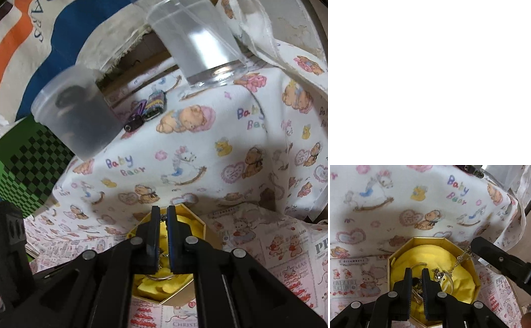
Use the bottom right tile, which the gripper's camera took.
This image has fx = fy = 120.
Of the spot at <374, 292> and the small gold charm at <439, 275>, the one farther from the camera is the small gold charm at <439, 275>.
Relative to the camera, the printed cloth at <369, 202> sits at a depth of nine centimetres.
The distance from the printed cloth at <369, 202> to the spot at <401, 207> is three centimetres.
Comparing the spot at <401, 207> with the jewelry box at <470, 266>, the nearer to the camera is the spot at <401, 207>.
